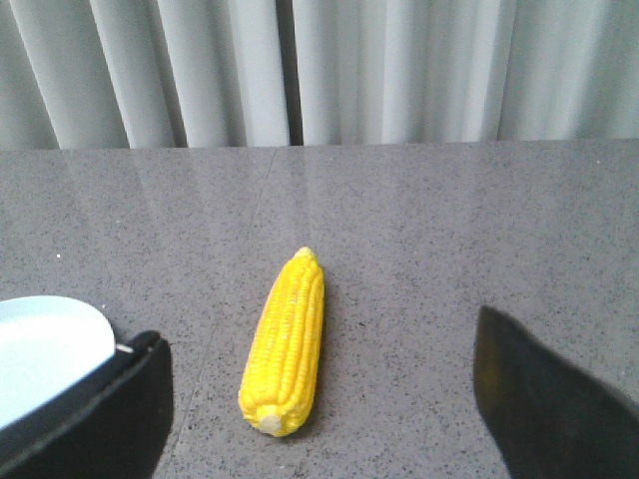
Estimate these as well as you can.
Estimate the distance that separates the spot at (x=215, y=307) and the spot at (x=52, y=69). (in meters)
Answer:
approx. 0.471m
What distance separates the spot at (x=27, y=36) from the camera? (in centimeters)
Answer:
approx. 65.6cm
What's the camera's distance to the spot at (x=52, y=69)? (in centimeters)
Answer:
approx. 68.6cm
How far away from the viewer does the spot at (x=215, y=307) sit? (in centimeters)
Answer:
approx. 43.7cm
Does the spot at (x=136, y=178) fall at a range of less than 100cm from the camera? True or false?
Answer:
true
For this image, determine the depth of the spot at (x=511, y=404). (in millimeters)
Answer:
approx. 98mm
